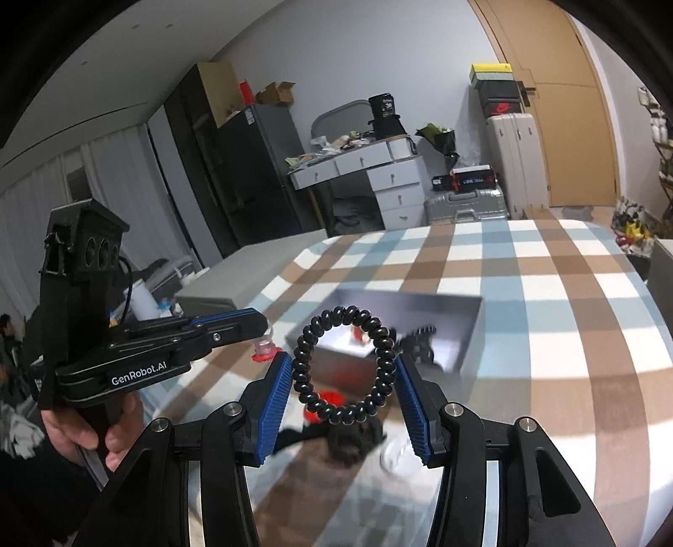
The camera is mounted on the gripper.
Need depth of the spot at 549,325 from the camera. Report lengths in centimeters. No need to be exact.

Around 22cm.

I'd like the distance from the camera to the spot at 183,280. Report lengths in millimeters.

Around 966mm.

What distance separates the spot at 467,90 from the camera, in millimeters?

Around 1321mm.

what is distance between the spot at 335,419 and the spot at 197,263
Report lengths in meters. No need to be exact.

Around 3.44m.

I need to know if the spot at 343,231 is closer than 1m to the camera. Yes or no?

No.

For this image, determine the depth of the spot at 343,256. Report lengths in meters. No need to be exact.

Around 0.61m.

